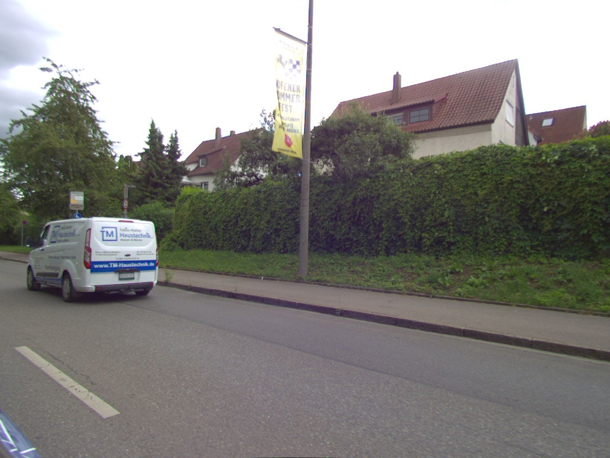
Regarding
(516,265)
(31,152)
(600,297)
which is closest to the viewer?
(600,297)

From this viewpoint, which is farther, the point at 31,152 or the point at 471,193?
the point at 31,152

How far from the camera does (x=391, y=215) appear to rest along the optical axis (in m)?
12.1

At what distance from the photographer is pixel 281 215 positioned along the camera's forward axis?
15064 millimetres

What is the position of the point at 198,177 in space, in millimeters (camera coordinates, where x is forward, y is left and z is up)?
(38025, 10696, 5036)

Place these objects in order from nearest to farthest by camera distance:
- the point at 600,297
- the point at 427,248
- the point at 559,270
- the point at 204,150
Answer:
the point at 600,297, the point at 559,270, the point at 427,248, the point at 204,150

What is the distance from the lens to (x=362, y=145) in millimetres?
12462

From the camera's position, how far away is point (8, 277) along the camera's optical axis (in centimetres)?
1423

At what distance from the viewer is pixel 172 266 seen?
28.9 ft

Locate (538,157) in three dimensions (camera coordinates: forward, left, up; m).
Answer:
(9.78, -5.94, 1.76)

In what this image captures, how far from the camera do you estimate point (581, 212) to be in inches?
368

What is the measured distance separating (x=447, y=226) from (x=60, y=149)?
27.5m

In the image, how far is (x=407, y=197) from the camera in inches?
462

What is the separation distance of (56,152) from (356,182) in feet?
75.7

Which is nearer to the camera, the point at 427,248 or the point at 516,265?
the point at 516,265

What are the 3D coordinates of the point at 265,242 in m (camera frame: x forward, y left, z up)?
(15.76, 1.65, -0.55)

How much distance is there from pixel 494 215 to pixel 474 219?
1.69 feet

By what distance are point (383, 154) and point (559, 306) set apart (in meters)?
6.96

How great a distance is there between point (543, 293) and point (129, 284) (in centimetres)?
872

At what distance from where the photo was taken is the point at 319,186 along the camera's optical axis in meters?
14.0

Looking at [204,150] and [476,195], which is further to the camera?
[204,150]

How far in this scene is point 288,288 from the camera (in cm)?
1051

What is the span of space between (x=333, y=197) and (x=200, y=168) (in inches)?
1120
